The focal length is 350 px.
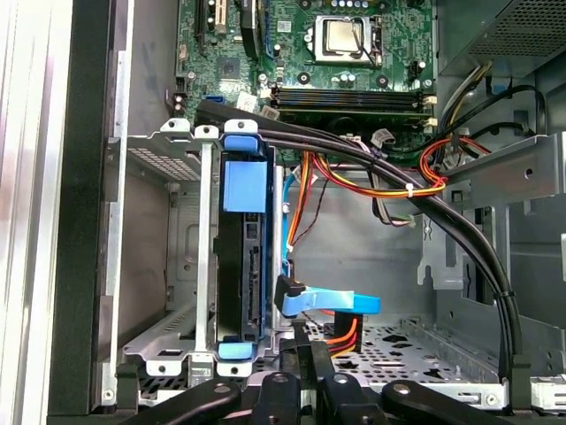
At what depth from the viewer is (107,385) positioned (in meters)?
0.162

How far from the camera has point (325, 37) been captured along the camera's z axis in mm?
326

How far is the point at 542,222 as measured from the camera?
254mm

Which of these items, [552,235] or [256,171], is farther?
[552,235]

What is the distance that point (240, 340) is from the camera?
6.95 inches

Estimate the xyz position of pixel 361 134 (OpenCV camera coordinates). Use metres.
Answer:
(0.070, -0.074, 0.312)

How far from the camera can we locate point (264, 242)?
187 millimetres

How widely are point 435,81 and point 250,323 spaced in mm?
299

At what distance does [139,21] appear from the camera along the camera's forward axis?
0.742ft

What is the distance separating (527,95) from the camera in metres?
0.343

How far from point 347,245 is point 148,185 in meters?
0.186

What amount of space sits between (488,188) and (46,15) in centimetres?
43.7

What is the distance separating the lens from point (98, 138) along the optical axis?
0.534 ft

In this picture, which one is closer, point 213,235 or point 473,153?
point 213,235

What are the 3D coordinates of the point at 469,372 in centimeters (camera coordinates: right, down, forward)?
(10.9, 9.1, 20.3)

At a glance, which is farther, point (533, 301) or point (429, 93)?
point (429, 93)

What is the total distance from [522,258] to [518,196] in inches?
3.38

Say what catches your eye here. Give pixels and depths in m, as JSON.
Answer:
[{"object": "grey drive cage", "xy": [182, 257], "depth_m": 0.328}, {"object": "disk", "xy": [240, 266], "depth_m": 0.181}]
